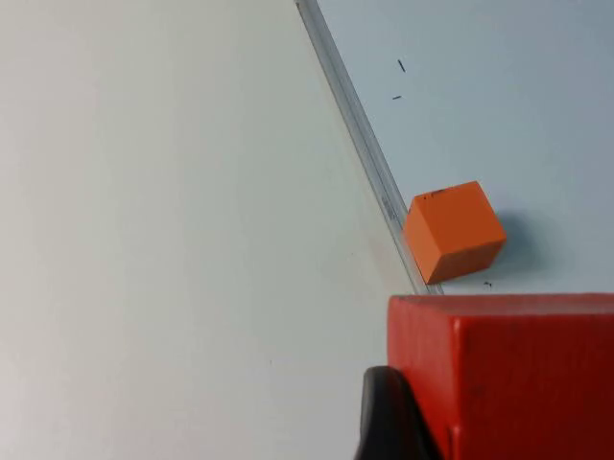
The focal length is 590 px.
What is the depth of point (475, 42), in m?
0.553
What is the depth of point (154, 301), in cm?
42.6
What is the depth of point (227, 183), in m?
0.477
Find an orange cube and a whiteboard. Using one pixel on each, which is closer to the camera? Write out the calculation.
Orange cube: at (455, 234), depth ~ 39.2 cm
Whiteboard: at (504, 86), depth ~ 52.6 cm
Compare the depths: 39.2 < 52.6
Answer: orange cube
